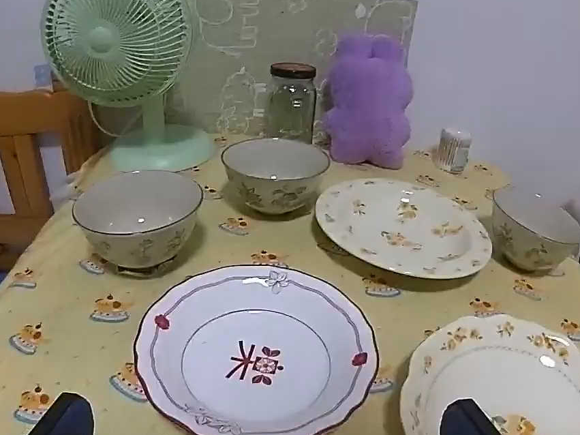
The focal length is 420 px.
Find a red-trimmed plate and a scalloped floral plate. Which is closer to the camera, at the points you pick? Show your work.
Red-trimmed plate: at (248, 355), depth ≈ 32.0 cm
Scalloped floral plate: at (407, 229), depth ≈ 47.9 cm
Depths: 32.0 < 47.9
Closer: red-trimmed plate
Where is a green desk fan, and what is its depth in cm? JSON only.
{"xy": [119, 20], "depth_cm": 40.0}
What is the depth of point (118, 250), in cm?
34.4
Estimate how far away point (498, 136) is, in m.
0.687
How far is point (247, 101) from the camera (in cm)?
68.2
